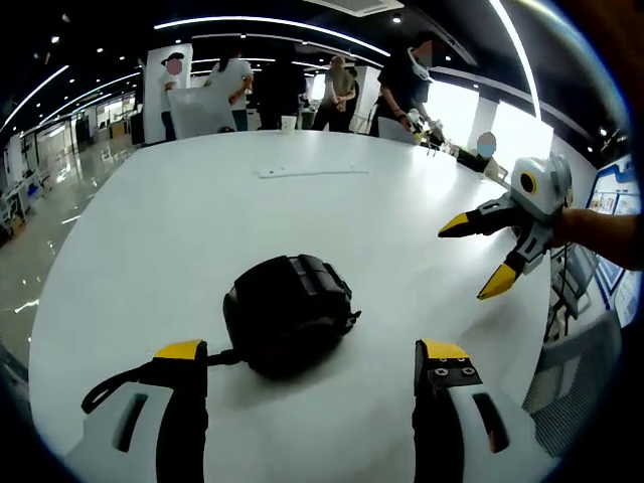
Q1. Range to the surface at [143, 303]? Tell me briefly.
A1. 16.7 cm.

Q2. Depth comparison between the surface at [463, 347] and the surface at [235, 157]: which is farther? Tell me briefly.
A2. The surface at [235, 157] is the more distant one.

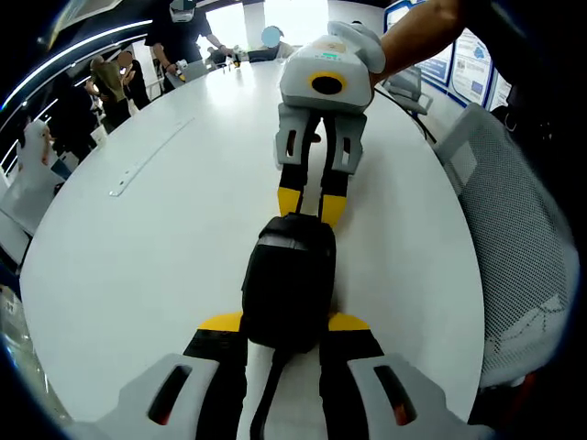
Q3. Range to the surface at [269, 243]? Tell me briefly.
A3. 9.1 cm.

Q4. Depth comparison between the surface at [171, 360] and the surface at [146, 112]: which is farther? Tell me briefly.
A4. The surface at [146, 112] is the more distant one.

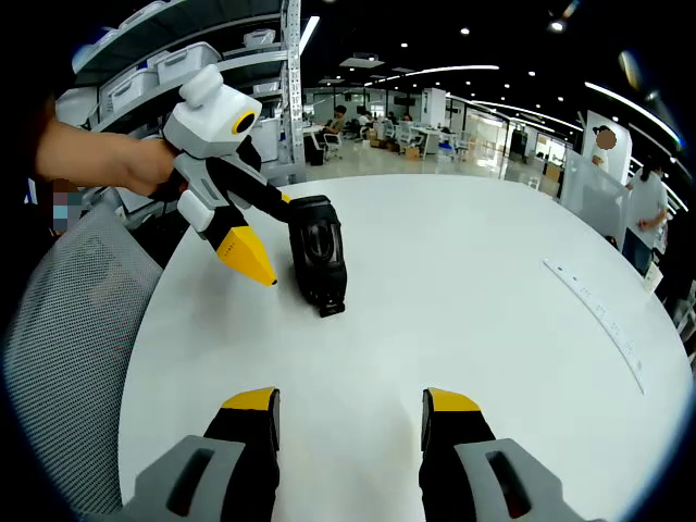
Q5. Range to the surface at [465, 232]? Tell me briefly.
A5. 32.7 cm.

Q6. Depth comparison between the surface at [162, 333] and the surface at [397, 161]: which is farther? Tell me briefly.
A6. The surface at [397, 161] is the more distant one.

